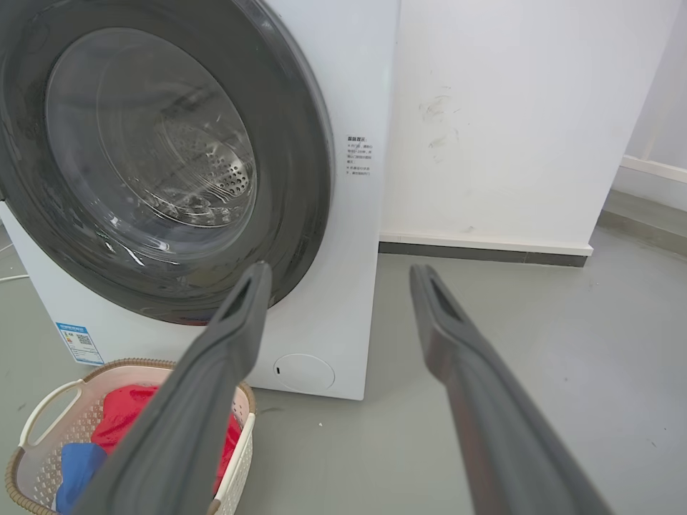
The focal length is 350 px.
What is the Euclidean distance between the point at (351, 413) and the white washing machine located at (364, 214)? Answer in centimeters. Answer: approx. 41.7 cm
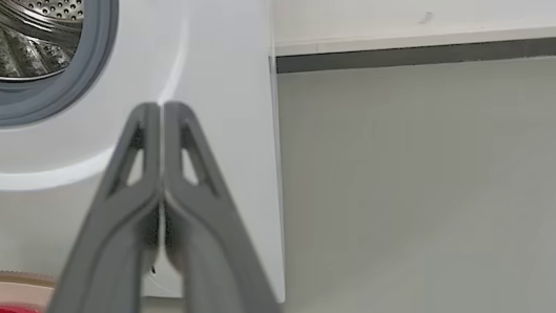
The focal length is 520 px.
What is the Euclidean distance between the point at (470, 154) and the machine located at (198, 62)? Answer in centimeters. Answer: approx. 61.7 cm
